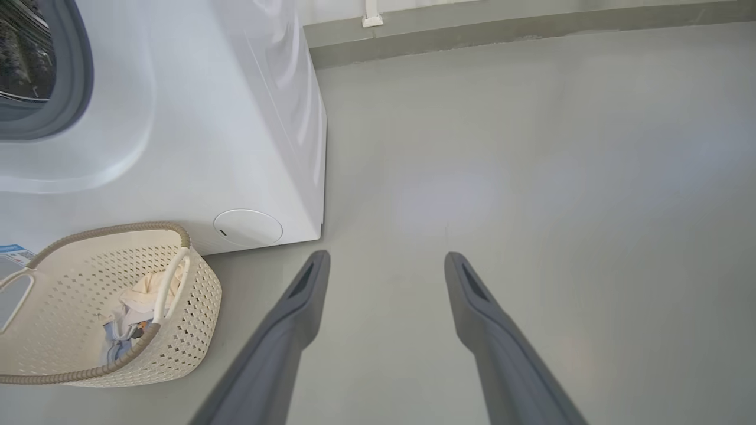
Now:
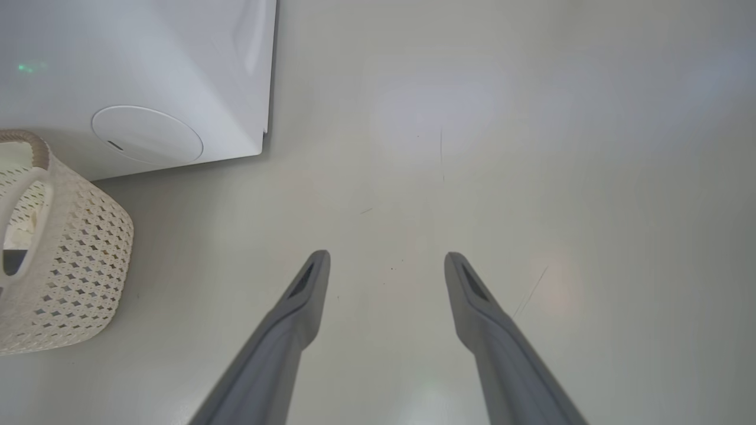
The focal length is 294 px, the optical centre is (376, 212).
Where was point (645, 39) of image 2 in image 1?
[598, 150]
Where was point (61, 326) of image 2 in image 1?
[176, 360]
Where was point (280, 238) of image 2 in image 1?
[332, 300]
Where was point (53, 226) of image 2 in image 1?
[187, 286]
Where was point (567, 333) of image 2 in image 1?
[552, 372]
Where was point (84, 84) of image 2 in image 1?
[223, 196]
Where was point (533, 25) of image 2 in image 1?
[512, 144]
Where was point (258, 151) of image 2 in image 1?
[318, 236]
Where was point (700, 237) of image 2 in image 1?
[651, 297]
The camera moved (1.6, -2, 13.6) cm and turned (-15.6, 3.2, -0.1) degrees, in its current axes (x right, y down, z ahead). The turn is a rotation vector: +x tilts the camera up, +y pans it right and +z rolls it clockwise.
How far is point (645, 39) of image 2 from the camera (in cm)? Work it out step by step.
Same point in image 1: (598, 150)
Lens distortion: too large to triangulate
Estimated depth ≈ 41.8 cm
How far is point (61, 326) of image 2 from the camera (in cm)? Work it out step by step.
Same point in image 1: (176, 360)
Lens distortion: too large to triangulate
Estimated depth ≈ 26.5 cm
